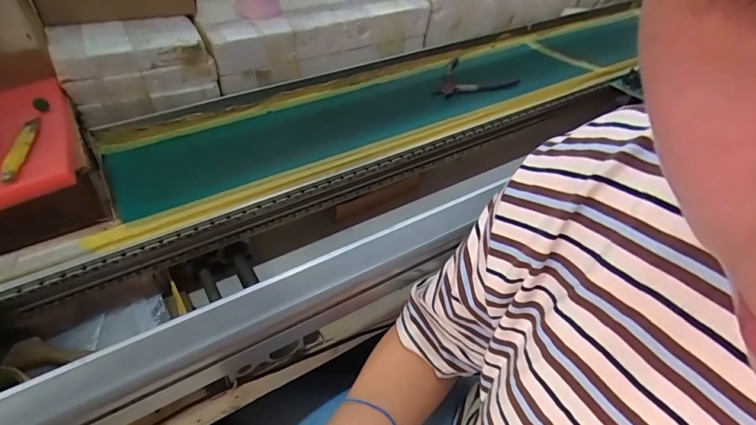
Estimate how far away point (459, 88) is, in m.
0.654
